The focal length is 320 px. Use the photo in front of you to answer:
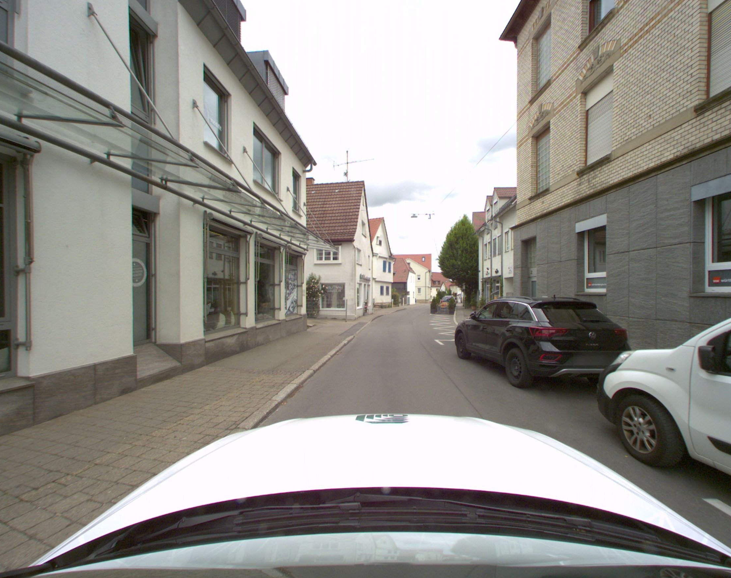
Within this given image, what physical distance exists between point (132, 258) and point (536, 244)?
35.7ft

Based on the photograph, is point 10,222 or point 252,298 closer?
point 10,222

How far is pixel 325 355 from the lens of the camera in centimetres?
823

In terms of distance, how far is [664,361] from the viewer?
2.76m

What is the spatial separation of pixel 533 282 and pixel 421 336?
4.55 meters

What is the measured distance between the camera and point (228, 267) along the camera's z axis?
8.65m

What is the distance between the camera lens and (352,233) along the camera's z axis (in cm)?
2022

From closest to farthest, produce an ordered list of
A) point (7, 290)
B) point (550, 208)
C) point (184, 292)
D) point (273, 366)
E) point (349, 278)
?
point (7, 290), point (184, 292), point (273, 366), point (550, 208), point (349, 278)

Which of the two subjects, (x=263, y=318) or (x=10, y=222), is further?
(x=263, y=318)

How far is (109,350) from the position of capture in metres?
4.61

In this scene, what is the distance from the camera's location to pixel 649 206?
631 cm

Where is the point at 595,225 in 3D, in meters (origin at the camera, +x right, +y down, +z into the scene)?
(5.82, -1.58, 7.84)

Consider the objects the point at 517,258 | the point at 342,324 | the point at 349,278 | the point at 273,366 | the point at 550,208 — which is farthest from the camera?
the point at 349,278

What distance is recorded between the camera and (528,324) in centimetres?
514

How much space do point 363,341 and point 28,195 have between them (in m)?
8.85

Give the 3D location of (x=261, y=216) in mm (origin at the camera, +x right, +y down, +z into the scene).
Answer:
(-2948, -2022, 9234)

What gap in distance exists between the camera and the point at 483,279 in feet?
100

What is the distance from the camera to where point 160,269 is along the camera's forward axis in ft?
20.0

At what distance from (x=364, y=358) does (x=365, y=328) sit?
7.93m

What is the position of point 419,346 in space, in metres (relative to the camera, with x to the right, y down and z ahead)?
(1.69, 1.76, 9.77)

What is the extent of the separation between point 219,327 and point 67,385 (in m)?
3.71

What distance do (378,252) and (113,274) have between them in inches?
1262

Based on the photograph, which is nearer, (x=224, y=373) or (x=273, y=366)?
(x=224, y=373)
